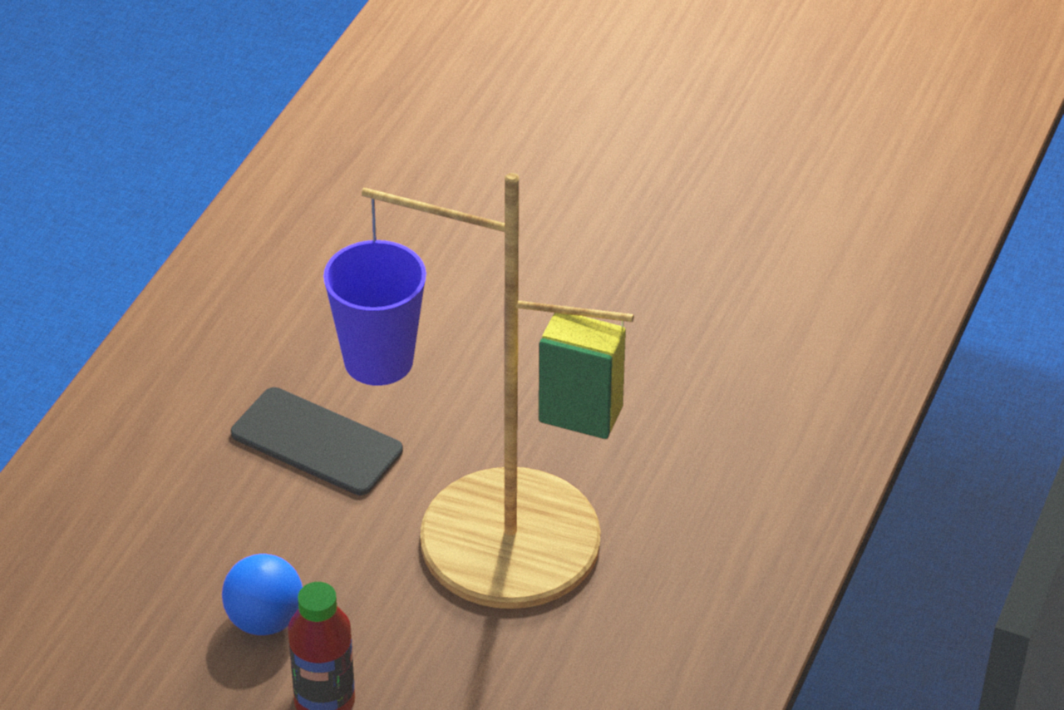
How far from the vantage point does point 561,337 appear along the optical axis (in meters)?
2.08

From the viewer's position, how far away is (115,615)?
7.380 ft

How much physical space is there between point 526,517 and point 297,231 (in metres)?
0.44

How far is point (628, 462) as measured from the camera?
93.61 inches

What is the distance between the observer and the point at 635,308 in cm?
251.8

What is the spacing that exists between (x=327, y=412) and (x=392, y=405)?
2.40 inches

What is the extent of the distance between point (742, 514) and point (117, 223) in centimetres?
187.2

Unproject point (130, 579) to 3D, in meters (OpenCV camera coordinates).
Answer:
(-0.339, 0.190, 2.277)

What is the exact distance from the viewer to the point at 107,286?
390.0 cm

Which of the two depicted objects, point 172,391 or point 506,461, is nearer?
point 506,461

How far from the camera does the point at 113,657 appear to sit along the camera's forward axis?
2218 mm

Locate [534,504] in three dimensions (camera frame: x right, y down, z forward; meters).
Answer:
(0.002, 0.128, 2.323)

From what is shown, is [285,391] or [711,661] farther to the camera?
[285,391]

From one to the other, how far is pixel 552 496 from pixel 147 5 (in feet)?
7.37

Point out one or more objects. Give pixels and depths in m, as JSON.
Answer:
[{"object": "ball", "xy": [261, 594], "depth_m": 2.190}, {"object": "phone", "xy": [317, 441], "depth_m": 2.382}]

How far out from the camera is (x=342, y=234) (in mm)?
2586

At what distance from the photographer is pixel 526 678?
2.21 metres

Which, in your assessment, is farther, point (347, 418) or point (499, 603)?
point (347, 418)
